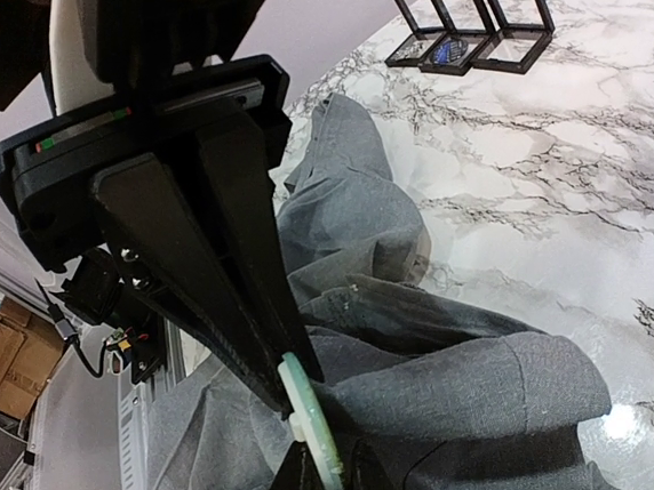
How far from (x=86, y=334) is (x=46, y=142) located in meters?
0.730

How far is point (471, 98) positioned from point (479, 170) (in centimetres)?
10.1

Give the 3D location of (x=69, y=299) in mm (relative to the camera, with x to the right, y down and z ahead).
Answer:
(-319, 66, 407)

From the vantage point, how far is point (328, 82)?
0.563m

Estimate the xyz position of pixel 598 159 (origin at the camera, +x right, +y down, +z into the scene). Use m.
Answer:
(0.192, -0.062, 0.226)

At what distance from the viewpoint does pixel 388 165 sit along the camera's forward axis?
1.154 ft

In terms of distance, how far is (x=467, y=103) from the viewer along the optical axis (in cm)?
34.5

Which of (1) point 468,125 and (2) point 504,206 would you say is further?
(1) point 468,125

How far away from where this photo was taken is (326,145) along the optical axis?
0.366 metres

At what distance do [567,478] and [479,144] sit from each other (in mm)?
259

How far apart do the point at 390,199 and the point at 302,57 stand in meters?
0.421

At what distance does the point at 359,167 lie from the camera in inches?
12.98

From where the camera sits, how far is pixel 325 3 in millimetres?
566

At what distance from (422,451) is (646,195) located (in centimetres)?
20.7

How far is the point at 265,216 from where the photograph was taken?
4.08 inches

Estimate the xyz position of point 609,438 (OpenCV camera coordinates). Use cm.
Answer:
(14.0, 9.4, 14.0)

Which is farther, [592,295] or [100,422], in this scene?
[100,422]

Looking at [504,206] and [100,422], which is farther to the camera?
[100,422]

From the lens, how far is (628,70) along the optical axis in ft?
0.797

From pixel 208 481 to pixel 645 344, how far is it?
0.952 feet

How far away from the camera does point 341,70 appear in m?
0.567

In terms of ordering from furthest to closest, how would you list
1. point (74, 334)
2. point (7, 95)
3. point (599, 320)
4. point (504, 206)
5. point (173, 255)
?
point (74, 334) > point (504, 206) > point (599, 320) > point (7, 95) > point (173, 255)

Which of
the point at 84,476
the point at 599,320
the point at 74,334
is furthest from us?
the point at 84,476
